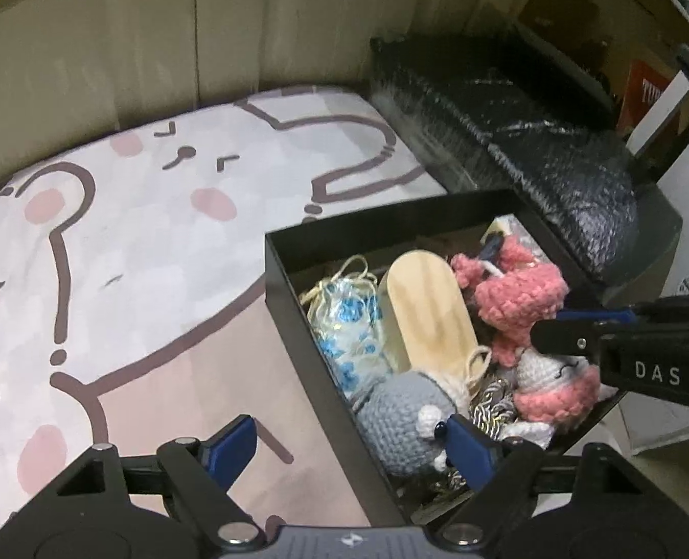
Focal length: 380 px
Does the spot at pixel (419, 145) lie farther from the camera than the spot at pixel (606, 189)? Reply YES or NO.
YES
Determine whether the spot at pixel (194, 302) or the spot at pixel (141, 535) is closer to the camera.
spot at pixel (141, 535)
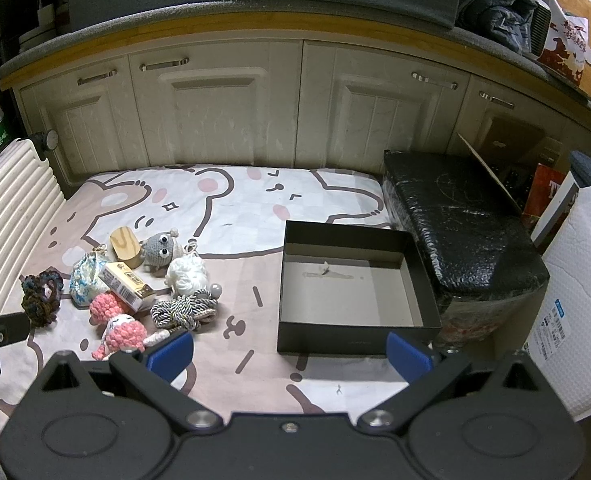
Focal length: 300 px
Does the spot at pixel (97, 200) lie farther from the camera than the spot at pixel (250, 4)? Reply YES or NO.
YES
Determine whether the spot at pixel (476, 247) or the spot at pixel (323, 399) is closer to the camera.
spot at pixel (323, 399)
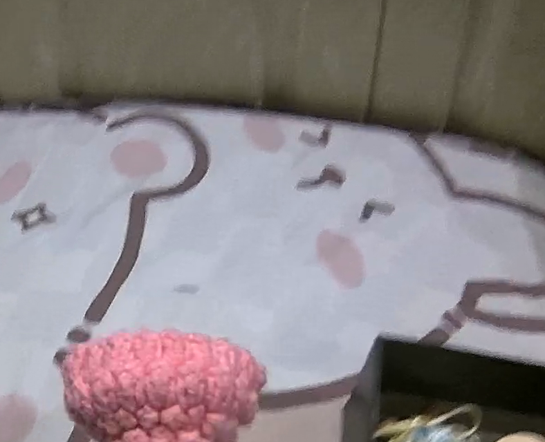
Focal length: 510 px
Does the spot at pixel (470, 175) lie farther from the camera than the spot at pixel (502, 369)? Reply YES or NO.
YES
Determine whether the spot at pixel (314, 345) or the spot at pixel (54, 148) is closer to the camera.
spot at pixel (314, 345)
